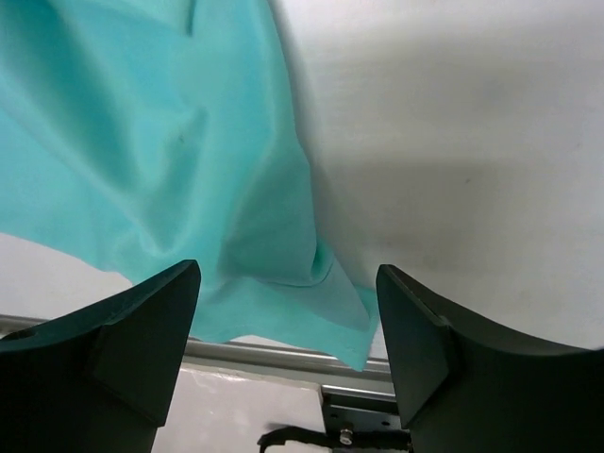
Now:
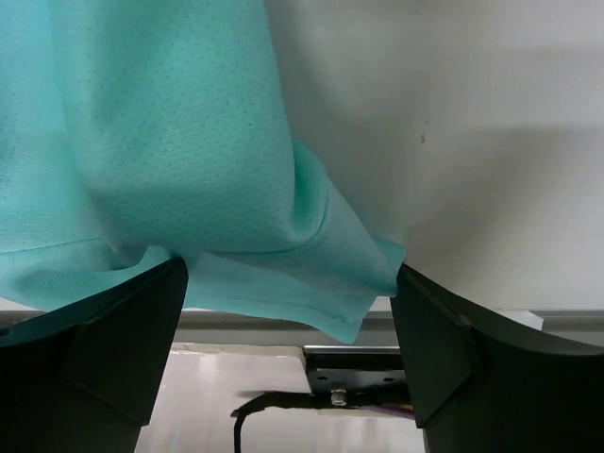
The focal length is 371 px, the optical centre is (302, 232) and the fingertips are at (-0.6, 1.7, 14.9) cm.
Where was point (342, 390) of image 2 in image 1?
[349, 430]
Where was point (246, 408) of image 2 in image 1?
[270, 437]
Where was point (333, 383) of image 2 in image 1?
[342, 423]
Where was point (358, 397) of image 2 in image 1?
[361, 439]
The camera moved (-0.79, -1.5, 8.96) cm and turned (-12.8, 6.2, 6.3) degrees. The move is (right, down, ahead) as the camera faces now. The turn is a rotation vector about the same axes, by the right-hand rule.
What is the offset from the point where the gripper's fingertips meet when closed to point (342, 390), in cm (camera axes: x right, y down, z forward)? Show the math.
In image 1: (349, 430)
Lens distortion: small
Without the rotation = (349, 430) rotated by (12.8, -6.2, -6.3) degrees = (321, 329)
Disparity in y = 329 - 390 = -61 px
Pixels from centre = 329 - 232 = 97 px
Depth = (focal length * move down - pixels from centre * move ahead) / disparity = (371 * (-1.5) - 97 * 8.96) / (-61) = (-556.5 - 869.12) / (-61) = -1425.62 / (-61) = 23.4 cm
Right of the camera = (x - centre x) * depth / focal length = (342 - 302) * 23.4 / 371 = 2.5 cm
Down from the camera = (y - centre y) * depth / focal length = (390 - 232) * 23.4 / 371 = 10.0 cm
Offset = (right, down, depth) - fingertips = (2.5, 10.0, 23.4) - (-0.6, 1.7, 14.9) = (3.1, 8.3, 8.5) cm
Between the fingers? no
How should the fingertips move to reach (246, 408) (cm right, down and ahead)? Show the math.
In image 1: (270, 437)
Lens distortion: small
Without the rotation = (270, 437) rotated by (12.8, -6.2, -6.3) degrees = (250, 345)
Disparity in y = 345 - 408 = -63 px
Pixels from centre = 345 - 232 = 113 px
Depth = (focal length * move down - pixels from centre * move ahead) / disparity = (371 * (-1.5) - 113 * 8.96) / (-63) = (-556.5 - 1012.48) / (-63) = -1568.98 / (-63) = 24.9 cm
Right of the camera = (x - centre x) * depth / focal length = (246 - 302) * 24.9 / 371 = -3.8 cm
Down from the camera = (y - centre y) * depth / focal length = (408 - 232) * 24.9 / 371 = 11.8 cm
Offset = (right, down, depth) - fingertips = (-3.8, 11.8, 24.9) - (-0.6, 1.7, 14.9) = (-3.2, 10.1, 10.0) cm
Between the fingers? no
